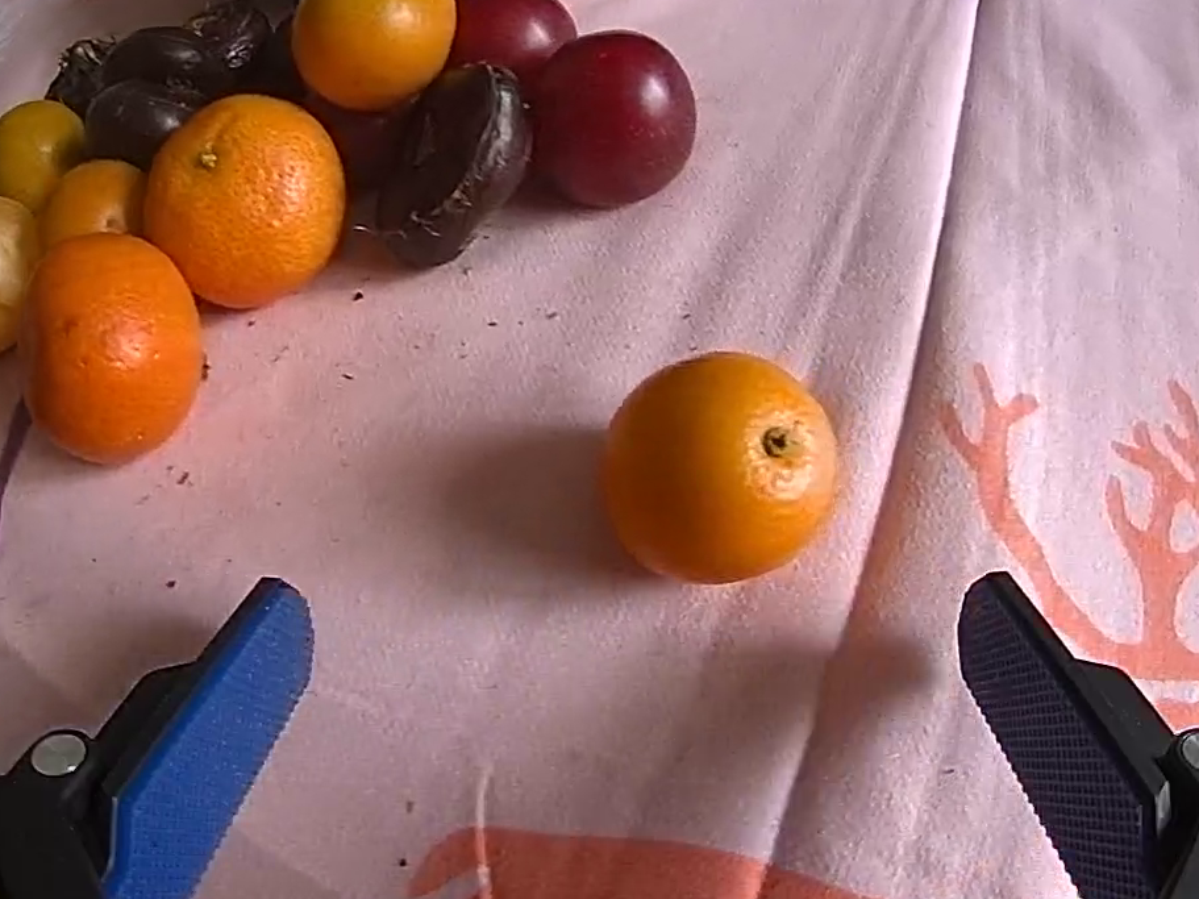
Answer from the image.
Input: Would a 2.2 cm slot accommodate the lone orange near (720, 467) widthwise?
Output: no
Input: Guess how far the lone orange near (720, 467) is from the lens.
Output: I'd estimate 0.110 m.
